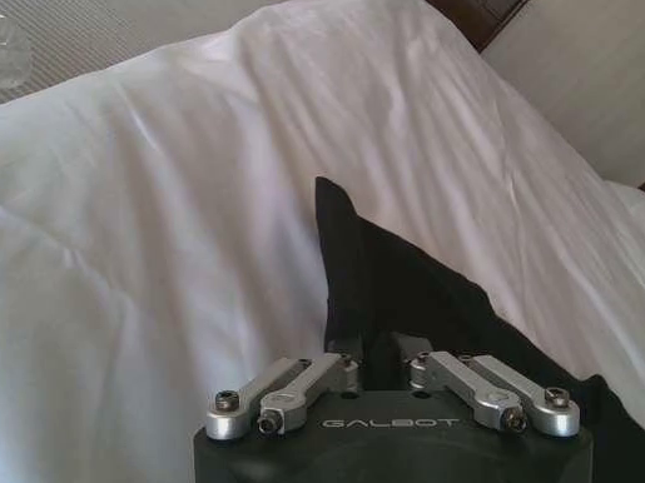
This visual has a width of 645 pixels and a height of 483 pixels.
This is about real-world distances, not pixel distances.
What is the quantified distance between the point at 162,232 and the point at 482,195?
44.1cm

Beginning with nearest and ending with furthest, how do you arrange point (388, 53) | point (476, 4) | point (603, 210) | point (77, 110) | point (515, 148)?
1. point (77, 110)
2. point (388, 53)
3. point (515, 148)
4. point (603, 210)
5. point (476, 4)

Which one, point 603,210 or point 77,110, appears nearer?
point 77,110

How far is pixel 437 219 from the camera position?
0.47 m

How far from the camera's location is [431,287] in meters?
0.37

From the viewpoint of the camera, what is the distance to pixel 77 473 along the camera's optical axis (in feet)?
0.49

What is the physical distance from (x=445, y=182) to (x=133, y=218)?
1.292ft

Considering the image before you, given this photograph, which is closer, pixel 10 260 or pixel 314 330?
pixel 10 260

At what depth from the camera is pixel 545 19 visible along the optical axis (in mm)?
3013

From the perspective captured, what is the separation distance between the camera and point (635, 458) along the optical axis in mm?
413

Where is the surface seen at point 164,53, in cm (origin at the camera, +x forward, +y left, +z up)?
(41.0, 12.9, 15.5)

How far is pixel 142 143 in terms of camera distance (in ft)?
0.87

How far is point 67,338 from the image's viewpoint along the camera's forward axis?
0.17m

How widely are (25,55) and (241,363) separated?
1.314 ft

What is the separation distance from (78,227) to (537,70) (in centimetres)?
352.3

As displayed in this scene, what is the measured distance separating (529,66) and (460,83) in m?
2.67

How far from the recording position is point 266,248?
0.28 m

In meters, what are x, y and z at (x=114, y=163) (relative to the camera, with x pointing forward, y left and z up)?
(0.242, 0.099, 0.038)

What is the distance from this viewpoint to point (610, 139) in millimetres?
3278

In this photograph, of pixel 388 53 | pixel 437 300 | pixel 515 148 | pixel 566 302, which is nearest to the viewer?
pixel 437 300

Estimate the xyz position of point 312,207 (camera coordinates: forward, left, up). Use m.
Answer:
(0.336, 0.006, 0.023)

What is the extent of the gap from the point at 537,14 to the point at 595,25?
362 mm

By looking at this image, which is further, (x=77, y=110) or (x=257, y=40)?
(x=257, y=40)
